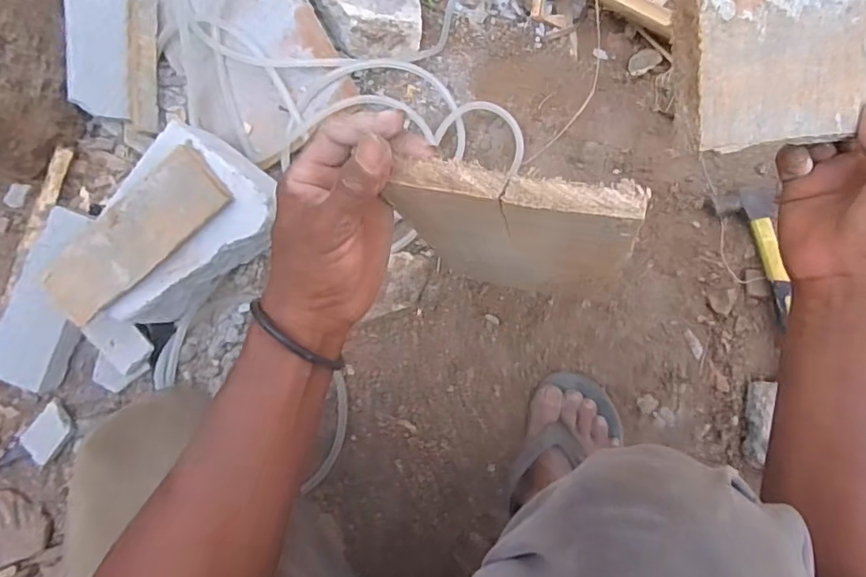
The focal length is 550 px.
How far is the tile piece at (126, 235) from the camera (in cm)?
56.0
